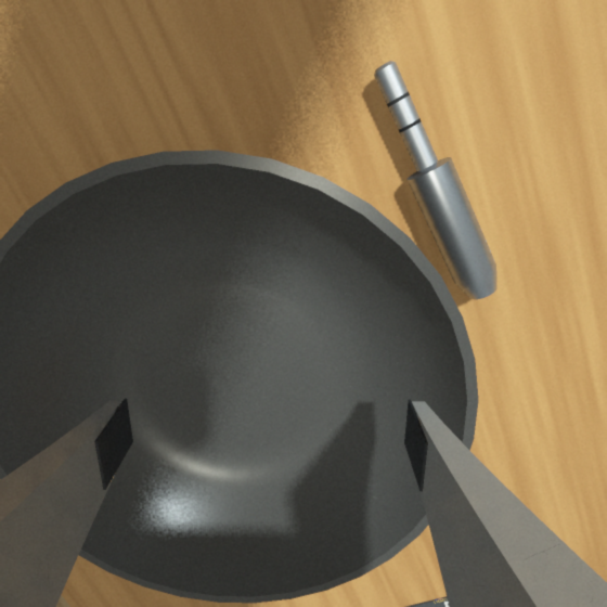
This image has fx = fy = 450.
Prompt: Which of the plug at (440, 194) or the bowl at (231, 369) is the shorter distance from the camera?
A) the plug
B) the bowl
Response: A

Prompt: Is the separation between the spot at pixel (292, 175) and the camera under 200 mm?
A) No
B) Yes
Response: B

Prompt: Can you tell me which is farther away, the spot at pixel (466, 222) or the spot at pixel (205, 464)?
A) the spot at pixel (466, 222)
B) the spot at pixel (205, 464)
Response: B

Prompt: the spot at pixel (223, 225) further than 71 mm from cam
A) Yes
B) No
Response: A

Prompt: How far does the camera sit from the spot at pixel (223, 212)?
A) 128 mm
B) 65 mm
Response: A

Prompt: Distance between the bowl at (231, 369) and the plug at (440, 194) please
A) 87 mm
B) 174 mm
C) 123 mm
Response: A

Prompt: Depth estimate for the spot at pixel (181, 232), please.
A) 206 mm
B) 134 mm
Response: B

